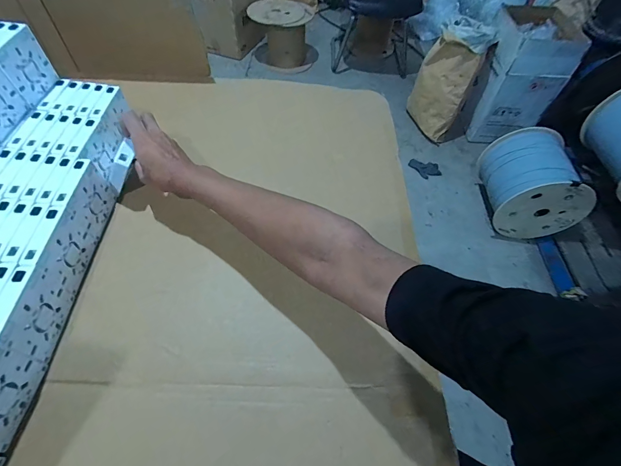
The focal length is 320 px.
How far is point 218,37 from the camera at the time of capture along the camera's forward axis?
6.522 ft

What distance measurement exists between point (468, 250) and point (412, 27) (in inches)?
73.72

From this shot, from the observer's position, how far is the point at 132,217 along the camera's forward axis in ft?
1.68

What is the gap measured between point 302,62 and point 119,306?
1.99m

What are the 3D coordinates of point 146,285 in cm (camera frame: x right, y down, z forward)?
(-22.4, 7.2, 44.4)

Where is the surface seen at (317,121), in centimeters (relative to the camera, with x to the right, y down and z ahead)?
(1.4, -22.9, 66.5)

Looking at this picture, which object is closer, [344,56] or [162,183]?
[162,183]

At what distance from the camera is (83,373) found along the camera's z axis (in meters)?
0.38

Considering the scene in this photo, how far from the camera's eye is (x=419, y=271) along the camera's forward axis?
0.894ft

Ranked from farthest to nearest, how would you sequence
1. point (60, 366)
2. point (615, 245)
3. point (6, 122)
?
point (615, 245) → point (6, 122) → point (60, 366)

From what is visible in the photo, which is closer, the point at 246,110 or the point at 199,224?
the point at 199,224

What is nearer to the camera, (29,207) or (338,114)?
(29,207)

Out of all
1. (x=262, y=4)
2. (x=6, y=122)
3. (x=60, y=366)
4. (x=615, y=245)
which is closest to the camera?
(x=60, y=366)

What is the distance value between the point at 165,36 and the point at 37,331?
60.8cm

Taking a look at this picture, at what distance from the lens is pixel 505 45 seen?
1437mm

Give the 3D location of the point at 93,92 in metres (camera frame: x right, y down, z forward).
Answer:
(-0.364, -0.235, 0.543)

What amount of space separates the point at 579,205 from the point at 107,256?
59.27 inches

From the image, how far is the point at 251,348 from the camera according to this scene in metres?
0.41

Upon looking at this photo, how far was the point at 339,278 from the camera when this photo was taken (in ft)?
1.00

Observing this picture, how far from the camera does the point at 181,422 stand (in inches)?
14.24

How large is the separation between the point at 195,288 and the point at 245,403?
0.532 ft

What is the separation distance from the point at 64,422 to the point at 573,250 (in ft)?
5.62

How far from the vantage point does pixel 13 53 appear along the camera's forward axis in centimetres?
47.2
